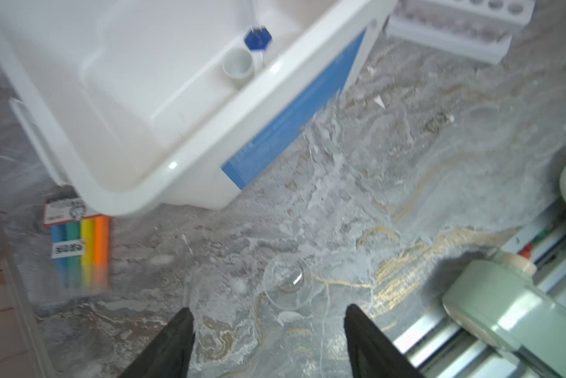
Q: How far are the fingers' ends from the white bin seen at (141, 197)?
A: Looks like 3.7in.
